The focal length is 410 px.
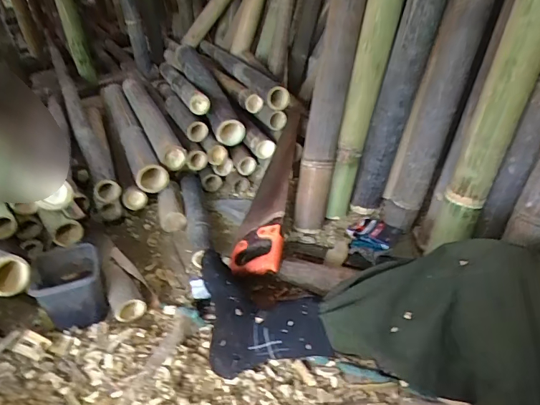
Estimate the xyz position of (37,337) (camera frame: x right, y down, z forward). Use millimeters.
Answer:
(-403, 234, 710)

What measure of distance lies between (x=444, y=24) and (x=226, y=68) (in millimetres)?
752

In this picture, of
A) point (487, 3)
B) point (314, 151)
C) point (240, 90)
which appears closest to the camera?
point (487, 3)

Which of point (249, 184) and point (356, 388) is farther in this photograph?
point (249, 184)

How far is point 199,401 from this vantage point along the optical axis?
63.5 cm

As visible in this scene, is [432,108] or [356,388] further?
[432,108]

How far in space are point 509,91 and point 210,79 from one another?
0.853 metres

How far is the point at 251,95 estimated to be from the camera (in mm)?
1038

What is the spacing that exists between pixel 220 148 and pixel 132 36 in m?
1.123

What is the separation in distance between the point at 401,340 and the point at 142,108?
0.961 meters

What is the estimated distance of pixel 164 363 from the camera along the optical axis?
0.681 metres

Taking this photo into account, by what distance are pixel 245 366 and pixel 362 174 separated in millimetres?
490

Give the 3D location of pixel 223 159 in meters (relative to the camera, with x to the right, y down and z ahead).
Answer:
(-0.117, -0.108, 1.037)

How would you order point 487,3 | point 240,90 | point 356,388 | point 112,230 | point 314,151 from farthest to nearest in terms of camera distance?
1. point 240,90
2. point 112,230
3. point 314,151
4. point 487,3
5. point 356,388

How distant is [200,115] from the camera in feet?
3.399

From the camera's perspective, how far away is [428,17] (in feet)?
2.452

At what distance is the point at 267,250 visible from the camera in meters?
0.846

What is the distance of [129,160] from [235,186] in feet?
0.896

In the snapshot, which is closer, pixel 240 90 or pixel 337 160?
pixel 337 160

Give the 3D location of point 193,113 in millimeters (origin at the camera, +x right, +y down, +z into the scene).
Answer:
(-193, -225, 1035)

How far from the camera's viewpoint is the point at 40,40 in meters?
2.041

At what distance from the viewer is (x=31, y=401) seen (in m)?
0.649

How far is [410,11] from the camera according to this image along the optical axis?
2.440 ft
